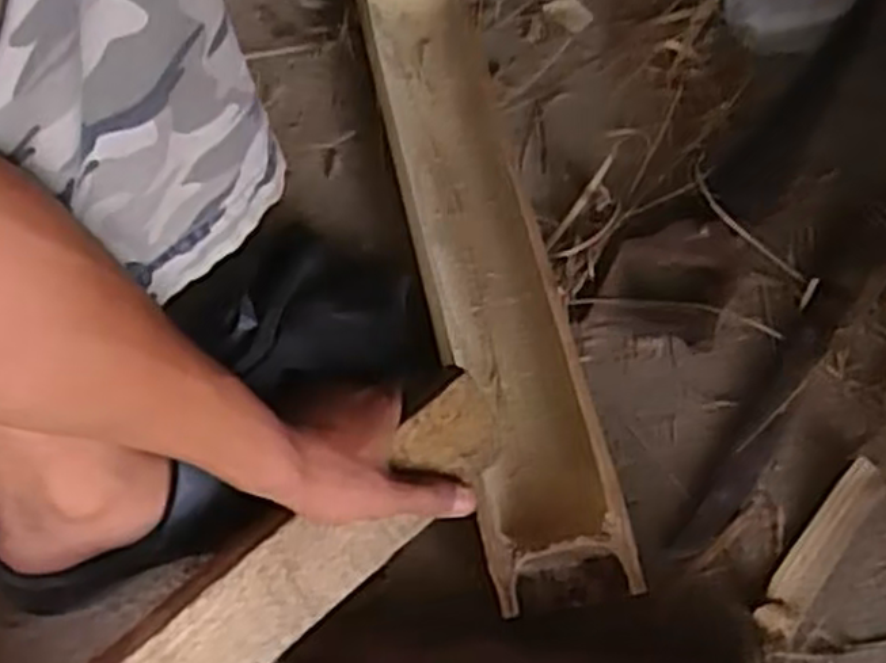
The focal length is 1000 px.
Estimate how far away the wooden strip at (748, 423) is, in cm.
72.7
